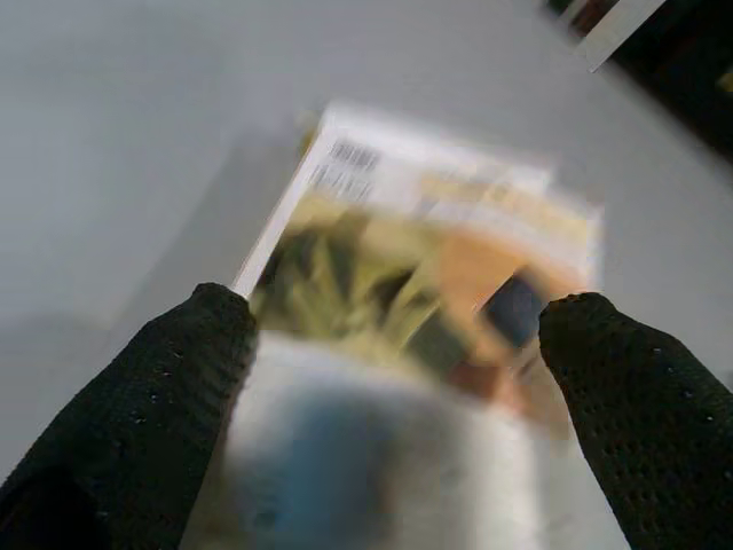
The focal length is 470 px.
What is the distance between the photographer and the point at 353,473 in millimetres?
97

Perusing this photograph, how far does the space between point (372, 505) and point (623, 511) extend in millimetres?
46

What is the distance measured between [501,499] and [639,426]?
0.044 meters

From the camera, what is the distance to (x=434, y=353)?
0.116 metres

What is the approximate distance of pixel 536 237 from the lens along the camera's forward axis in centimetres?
15.7

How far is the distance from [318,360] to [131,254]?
73mm

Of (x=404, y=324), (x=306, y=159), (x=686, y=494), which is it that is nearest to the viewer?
(x=686, y=494)

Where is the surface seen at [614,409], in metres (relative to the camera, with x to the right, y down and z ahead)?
(0.042, 0.024, 0.078)

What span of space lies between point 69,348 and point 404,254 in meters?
0.093

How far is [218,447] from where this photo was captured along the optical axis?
8.8 centimetres

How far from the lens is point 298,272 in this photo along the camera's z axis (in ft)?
0.396

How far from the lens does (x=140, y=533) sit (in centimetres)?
6.1

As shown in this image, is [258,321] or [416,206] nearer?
[258,321]

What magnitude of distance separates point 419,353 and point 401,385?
10 mm

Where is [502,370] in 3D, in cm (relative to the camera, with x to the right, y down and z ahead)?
(3.6, 2.6, 11.9)

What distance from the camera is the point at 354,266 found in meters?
0.126

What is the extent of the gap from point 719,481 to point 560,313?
4.4cm

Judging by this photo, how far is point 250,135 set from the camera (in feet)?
0.630

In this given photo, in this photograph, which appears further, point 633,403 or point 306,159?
point 306,159

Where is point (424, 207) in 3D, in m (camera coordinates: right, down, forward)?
(0.020, -0.020, 0.154)

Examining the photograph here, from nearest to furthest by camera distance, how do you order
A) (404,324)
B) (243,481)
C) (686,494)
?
1. (686,494)
2. (243,481)
3. (404,324)

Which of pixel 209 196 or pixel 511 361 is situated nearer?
pixel 511 361

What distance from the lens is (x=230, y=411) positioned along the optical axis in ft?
0.302
